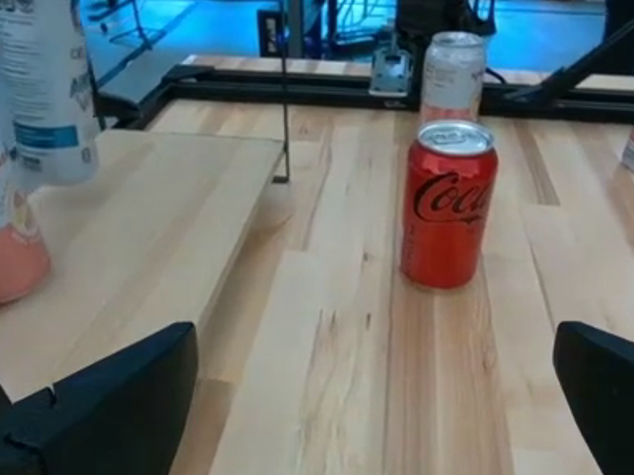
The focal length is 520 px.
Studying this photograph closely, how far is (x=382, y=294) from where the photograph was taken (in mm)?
413

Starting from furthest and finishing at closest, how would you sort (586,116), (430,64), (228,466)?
(586,116)
(430,64)
(228,466)

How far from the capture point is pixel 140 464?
8.0 cm

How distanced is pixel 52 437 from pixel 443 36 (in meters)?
0.587

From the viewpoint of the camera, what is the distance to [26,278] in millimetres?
339

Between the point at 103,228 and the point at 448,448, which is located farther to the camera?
the point at 103,228

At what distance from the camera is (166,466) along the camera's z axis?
0.295 ft

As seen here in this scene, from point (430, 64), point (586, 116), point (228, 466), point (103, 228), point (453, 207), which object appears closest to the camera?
point (228, 466)

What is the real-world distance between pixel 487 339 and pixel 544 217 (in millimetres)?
187

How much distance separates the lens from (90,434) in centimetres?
6.7

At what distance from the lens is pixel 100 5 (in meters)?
4.260

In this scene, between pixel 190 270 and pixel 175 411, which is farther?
pixel 190 270

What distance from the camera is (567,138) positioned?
64.0 centimetres

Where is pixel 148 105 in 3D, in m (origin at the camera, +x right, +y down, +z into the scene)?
(-0.222, -0.174, 0.695)

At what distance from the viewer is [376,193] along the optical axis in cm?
54.3

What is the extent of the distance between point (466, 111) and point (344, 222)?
20.6 centimetres

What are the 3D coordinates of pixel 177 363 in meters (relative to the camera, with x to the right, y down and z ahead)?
(-0.025, 0.023, 0.094)

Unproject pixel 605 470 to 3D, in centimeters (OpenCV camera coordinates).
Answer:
(5.1, 4.1, 8.8)

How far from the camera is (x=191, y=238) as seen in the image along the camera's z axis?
40.4 cm

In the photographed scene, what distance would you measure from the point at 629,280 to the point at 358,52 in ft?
9.527

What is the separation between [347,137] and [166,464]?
1.936 feet

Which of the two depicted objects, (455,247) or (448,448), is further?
(455,247)

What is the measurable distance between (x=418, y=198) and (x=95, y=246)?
0.795ft
